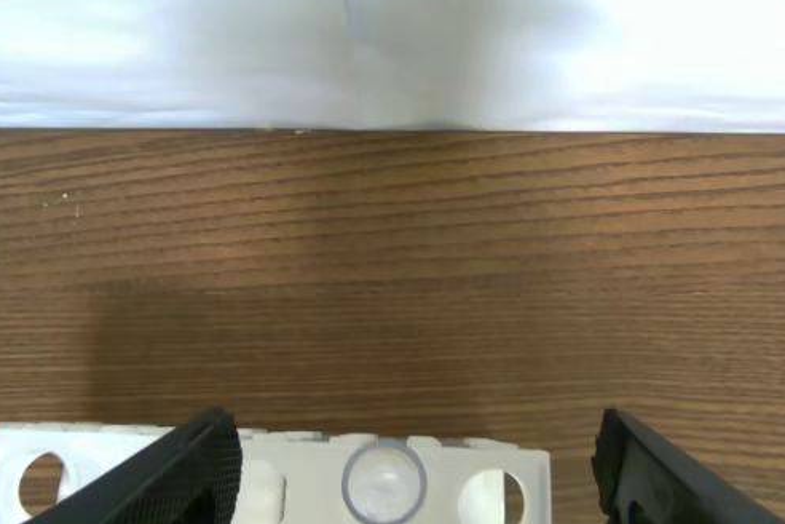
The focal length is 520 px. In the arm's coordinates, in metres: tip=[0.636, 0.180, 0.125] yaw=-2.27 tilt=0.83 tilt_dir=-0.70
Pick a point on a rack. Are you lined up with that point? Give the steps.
Rack: at (434, 457)
Spot straight below the gripper: (416, 446)
Offset right in the picture ~ 0.005 m
Offset up in the picture ~ -0.003 m
Picture right, in the arm's axes = (cos(yaw), sin(yaw)) = (cos(-2.27), sin(-2.27)) = (-0.644, -0.765)
Picture up, in the arm's axes = (-sin(yaw), cos(yaw)) = (0.765, -0.644)
Move = offset right * picture right + offset up * picture up = 0.005 * (-0.644, -0.765) + (-0.003) * (0.765, -0.644) = (-0.006, -0.002) m
New position = tip + move = (0.636, 0.180) + (-0.006, -0.002) = (0.630, 0.178) m
Distance to move = sqrt((-0.006)**2 + (-0.002)**2) = 0.006 m
Lined up (within 0.02 m)? 0.006 < 0.02, so yes
